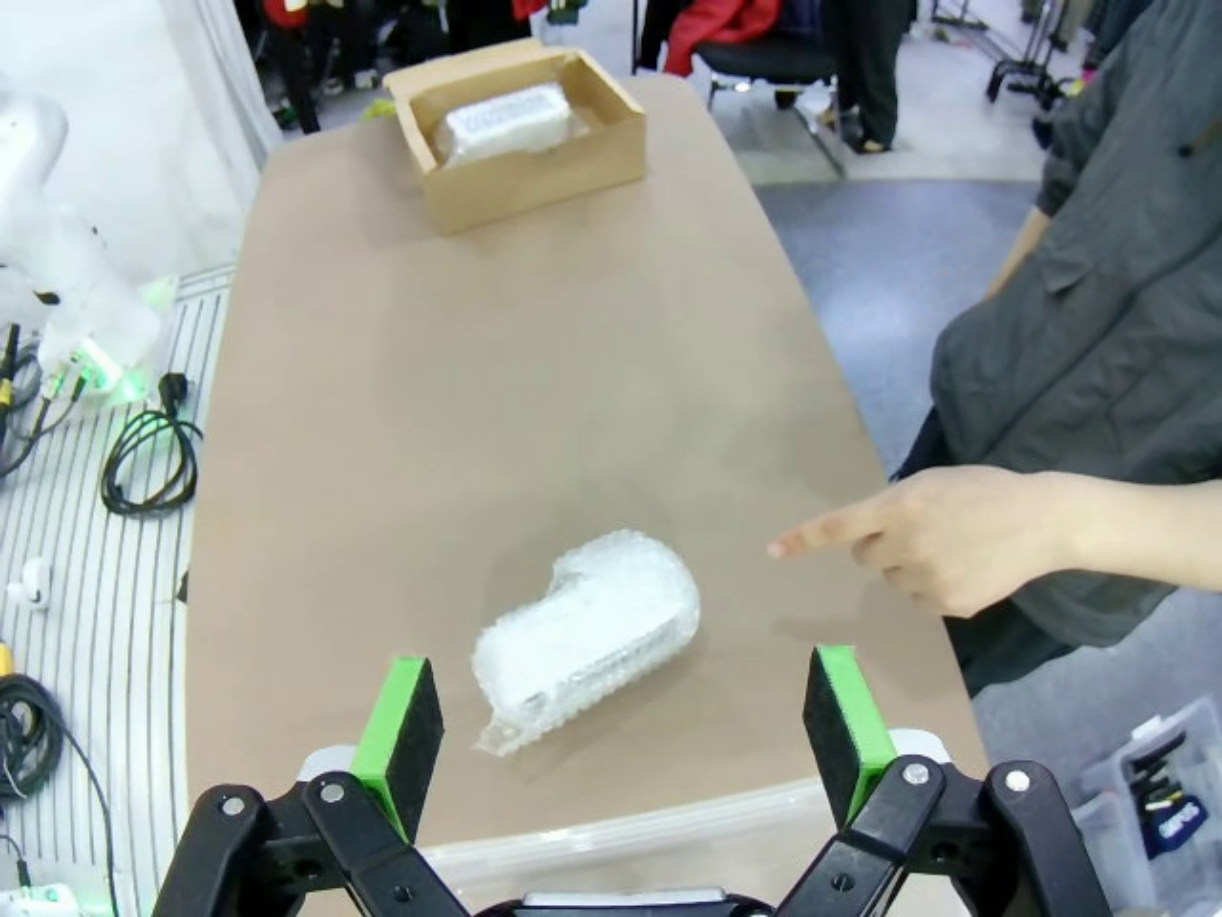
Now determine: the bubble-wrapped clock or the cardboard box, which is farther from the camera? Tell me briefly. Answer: Probably the cardboard box.
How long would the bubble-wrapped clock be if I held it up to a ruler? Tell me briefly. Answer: 0.147 metres end to end.
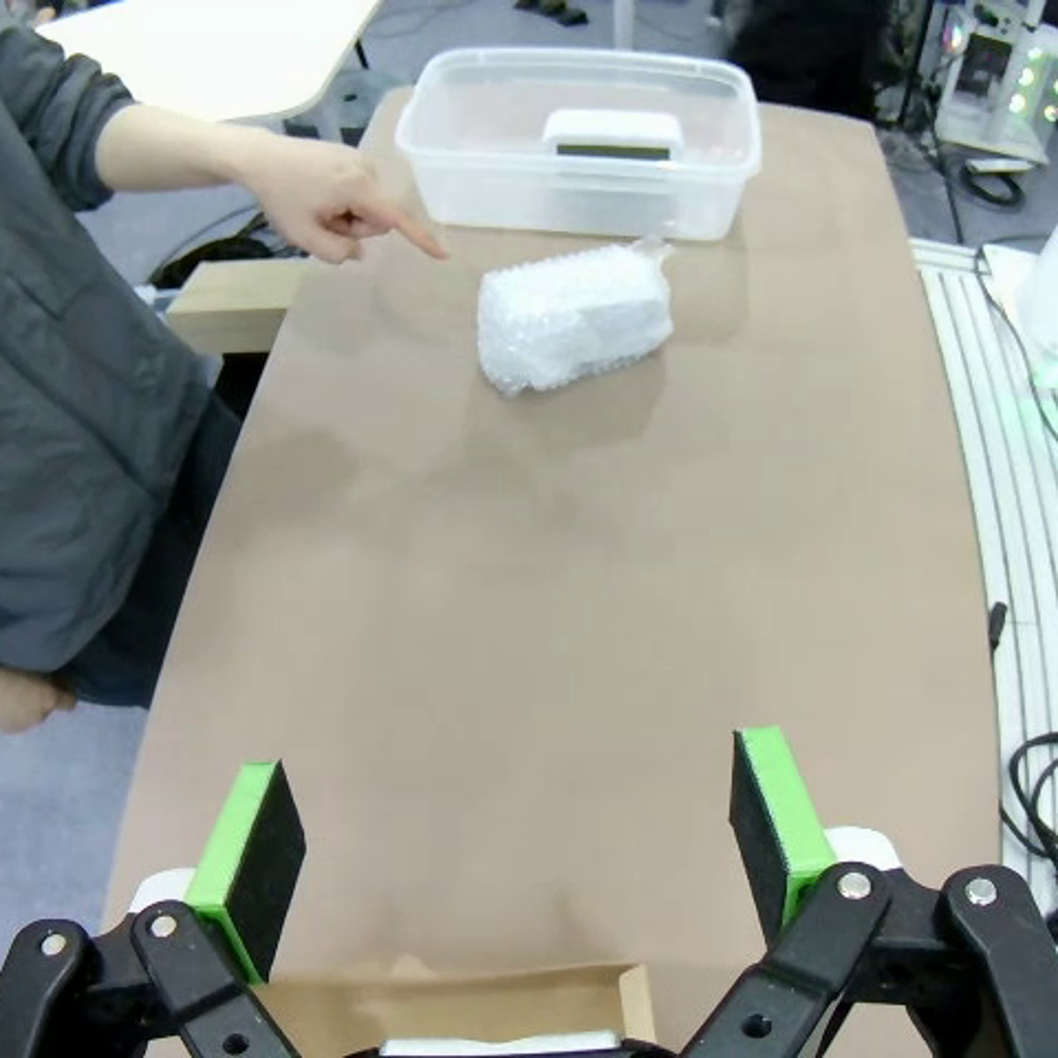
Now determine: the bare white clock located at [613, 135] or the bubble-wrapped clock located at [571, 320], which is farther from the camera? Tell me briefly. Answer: Probably the bare white clock.
